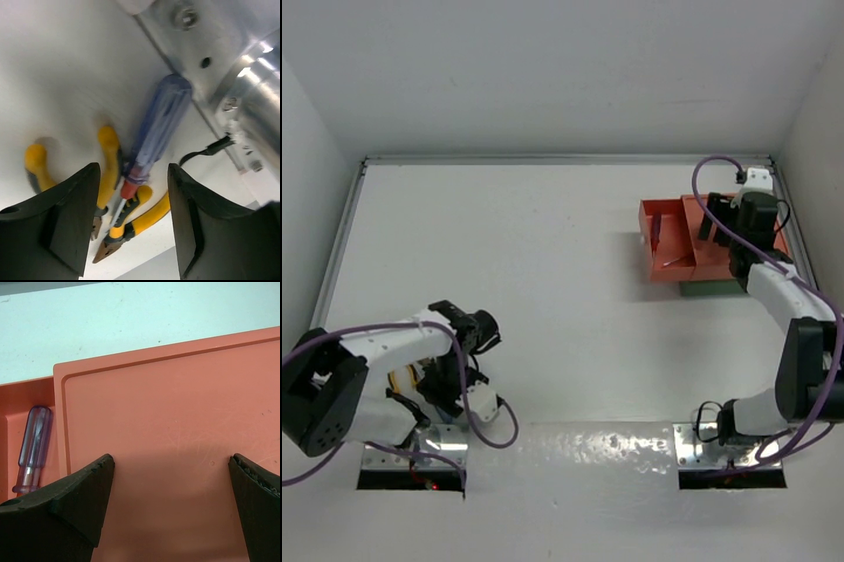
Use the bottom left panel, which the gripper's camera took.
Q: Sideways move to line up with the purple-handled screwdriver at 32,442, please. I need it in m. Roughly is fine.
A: Left by 0.13 m.
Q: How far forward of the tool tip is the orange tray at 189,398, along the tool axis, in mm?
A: 37 mm.
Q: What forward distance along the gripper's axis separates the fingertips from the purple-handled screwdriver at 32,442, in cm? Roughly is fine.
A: 4 cm.
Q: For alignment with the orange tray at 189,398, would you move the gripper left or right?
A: Right.
